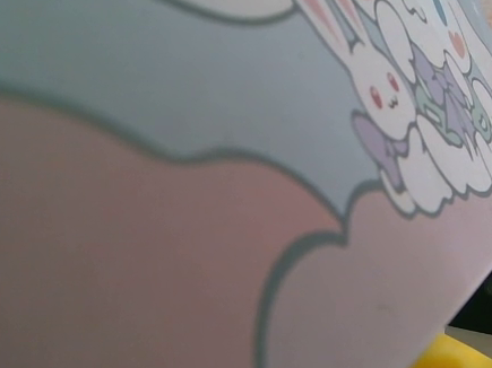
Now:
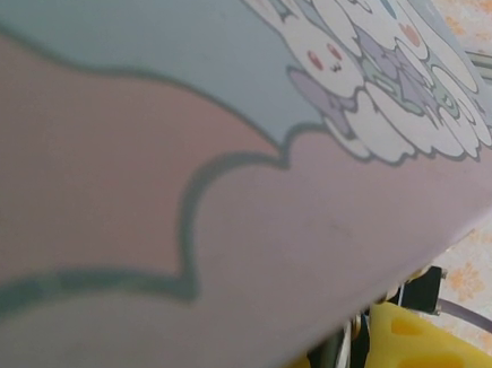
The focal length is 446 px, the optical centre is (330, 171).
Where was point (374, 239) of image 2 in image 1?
moved
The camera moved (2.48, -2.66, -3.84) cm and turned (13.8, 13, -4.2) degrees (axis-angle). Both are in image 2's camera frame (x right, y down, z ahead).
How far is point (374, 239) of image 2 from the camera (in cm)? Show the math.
In image 1: it moved, so can't triangulate
Depth ≈ 6.3 cm
